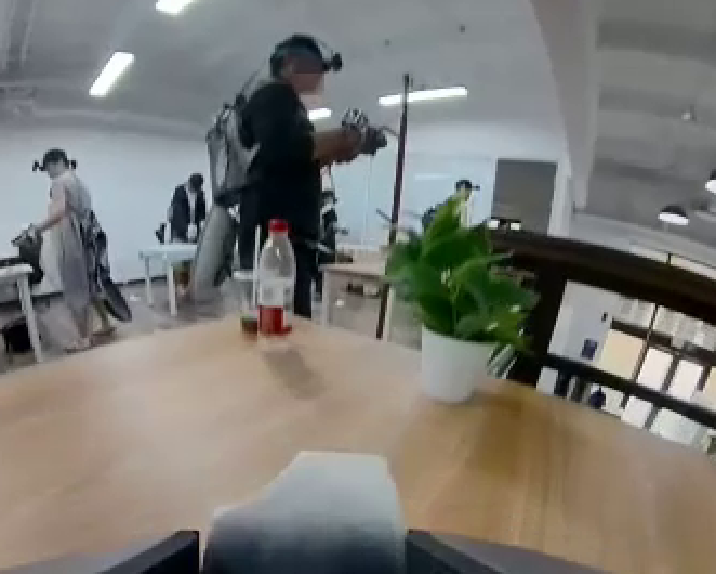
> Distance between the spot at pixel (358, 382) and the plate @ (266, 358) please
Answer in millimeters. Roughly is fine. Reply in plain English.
I don't see the plate anywhere in the frame.
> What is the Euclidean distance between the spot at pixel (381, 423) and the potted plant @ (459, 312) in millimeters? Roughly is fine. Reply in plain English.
Between the spot at pixel (381, 423) and the potted plant @ (459, 312), the distance is 168 millimetres.
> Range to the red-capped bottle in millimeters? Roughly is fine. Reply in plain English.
The red-capped bottle appears at a camera distance of 538 millimetres.
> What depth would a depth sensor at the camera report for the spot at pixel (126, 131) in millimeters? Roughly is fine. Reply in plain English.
The range from the camera to the spot at pixel (126, 131) is 5075 millimetres.
